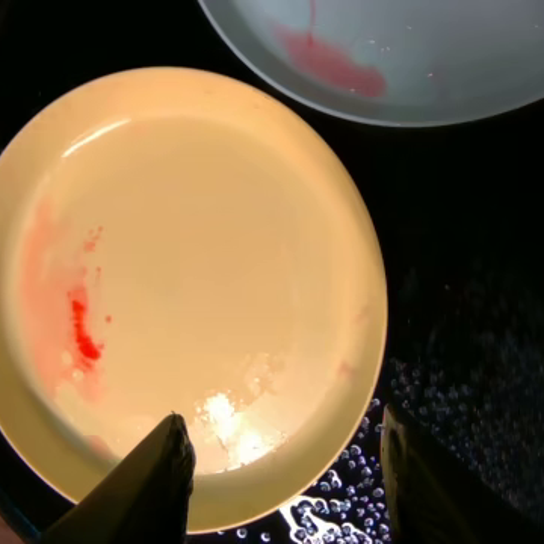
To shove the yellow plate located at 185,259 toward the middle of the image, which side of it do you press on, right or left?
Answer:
Left
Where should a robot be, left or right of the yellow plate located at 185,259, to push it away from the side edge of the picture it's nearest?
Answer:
Left
